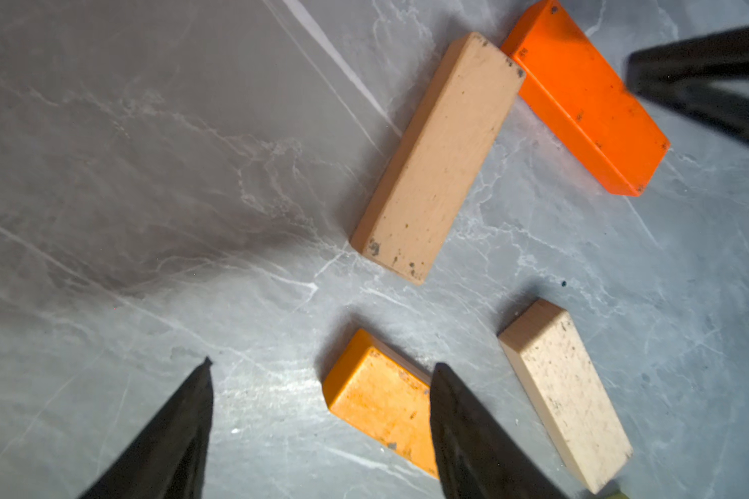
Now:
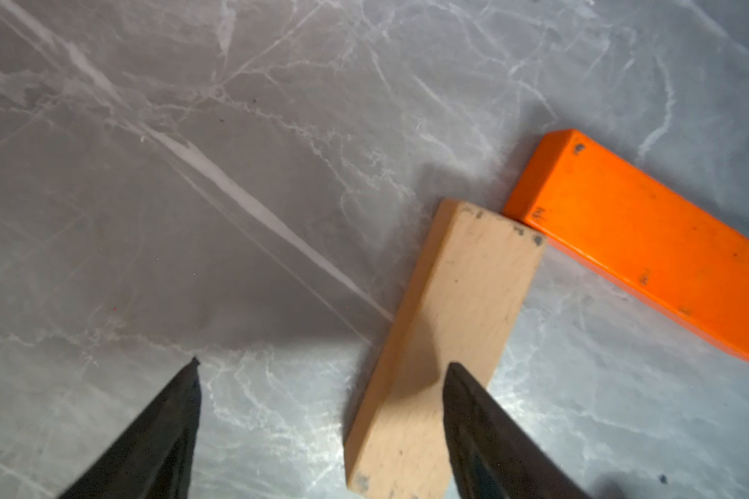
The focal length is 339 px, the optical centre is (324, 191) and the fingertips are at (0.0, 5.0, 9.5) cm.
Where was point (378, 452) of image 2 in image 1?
[389, 225]
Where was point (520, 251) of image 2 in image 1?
[508, 78]
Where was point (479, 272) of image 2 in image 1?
[478, 90]
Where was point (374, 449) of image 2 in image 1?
[385, 225]
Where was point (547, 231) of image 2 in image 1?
[526, 68]
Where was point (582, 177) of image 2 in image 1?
[553, 32]
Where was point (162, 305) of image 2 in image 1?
[204, 88]
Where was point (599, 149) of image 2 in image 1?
[566, 14]
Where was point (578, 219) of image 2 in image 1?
[546, 63]
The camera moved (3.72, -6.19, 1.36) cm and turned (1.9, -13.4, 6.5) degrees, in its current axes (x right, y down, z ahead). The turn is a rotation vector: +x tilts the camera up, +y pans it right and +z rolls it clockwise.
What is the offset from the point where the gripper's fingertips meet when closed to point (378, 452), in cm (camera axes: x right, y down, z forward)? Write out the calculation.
Match in image 1: (389, 225)
Lens distortion: small
With the camera's turn undone = (389, 225) rotated by (-1.9, 13.4, -6.5) degrees = (482, 227)
Shift in y = 227 - 452 = -225 px
Pixels from centre = 227 - 191 = 36 px
Depth = (focal length × move down - pixels from centre × move ahead) / shift = (339 × (-6.19) - 36 × 1.36) / (-225) = (-2098.41 - 48.96) / (-225) = -2147.37 / (-225) = 9.5 cm
Right of the camera ≈ 1.5 cm
Down from the camera ≈ 6.9 cm
From the fingertips = (right, down, depth) - fingertips = (1.5, 6.9, 9.5) - (0.0, 5.0, 9.5) = (1.5, 1.9, 0.0) cm
Would closing now pinch that exact spot? maybe
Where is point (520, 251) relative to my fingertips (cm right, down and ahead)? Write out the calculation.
Match in image 1: (508, 78)
Lens distortion: small
With the camera's turn undone = (508, 78) rotated by (-1.9, 13.4, -6.5) degrees = (607, 44)
Shift in y = 44 - 251 = -207 px
Pixels from centre = 44 - 191 = -147 px
Depth = (focal length × move down - pixels from centre × move ahead) / shift = (339 × (-6.19) - (-147) × 1.36) / (-207) = (-2098.41 - (-199.92)) / (-207) = -1898.49 / (-207) = 9.2 cm
Right of the camera = (x - centre x) × depth / focal length = (520 - 324) × 9.2 / 339 = 5.3 cm
Down from the camera = (y - centre y) × depth / focal length = (251 - 191) × 9.2 / 339 = 1.6 cm
From the fingertips = (right, down, depth) - fingertips = (5.3, 1.6, 9.2) - (0.0, 5.0, 9.5) = (5.3, -3.4, -0.3) cm
Would closing now pinch that exact spot? no
